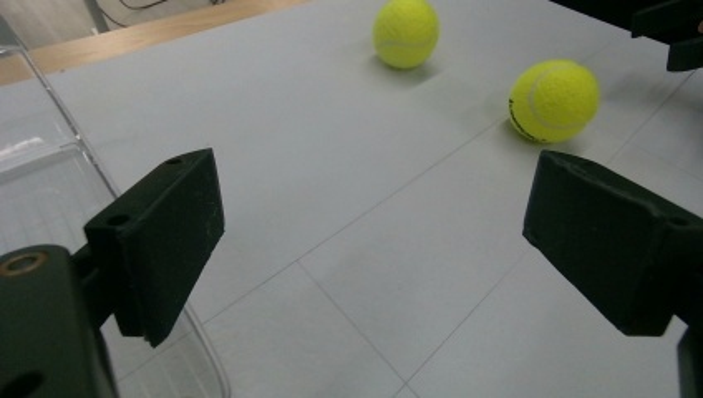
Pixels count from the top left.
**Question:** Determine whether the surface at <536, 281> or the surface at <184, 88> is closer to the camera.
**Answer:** The surface at <536, 281>.

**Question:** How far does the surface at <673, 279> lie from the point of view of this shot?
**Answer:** Around 6.4 cm.

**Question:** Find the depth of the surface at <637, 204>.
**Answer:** Around 6.6 cm.

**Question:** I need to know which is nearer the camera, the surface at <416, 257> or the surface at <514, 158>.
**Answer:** The surface at <416, 257>.

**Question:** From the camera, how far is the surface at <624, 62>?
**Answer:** Around 42.9 cm.

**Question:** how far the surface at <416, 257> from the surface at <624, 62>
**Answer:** Around 40.5 cm.

